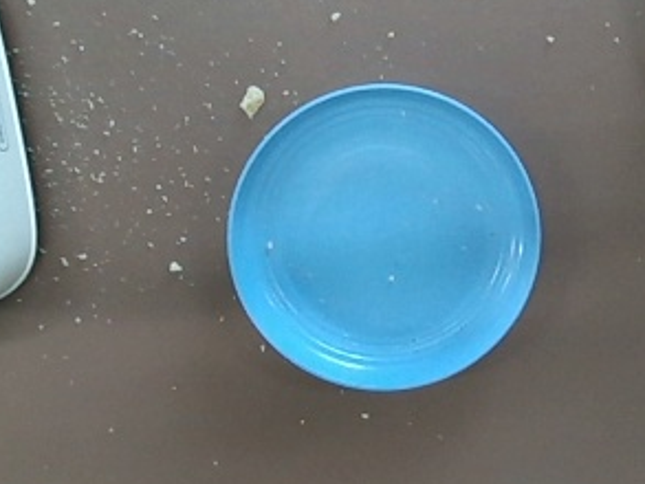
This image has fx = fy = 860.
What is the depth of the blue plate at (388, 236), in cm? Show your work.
True size ≈ 19.8 cm
Edges: (227, 237), (540, 237)
Apparent size = 540 − 227 = 313 px
Distance from the camera = focal length × true size ÷ apparent size = 860 × 19.8 ÷ 313 = 54.4 cm
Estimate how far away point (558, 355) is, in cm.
57.6
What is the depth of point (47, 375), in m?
0.58
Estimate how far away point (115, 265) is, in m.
0.57
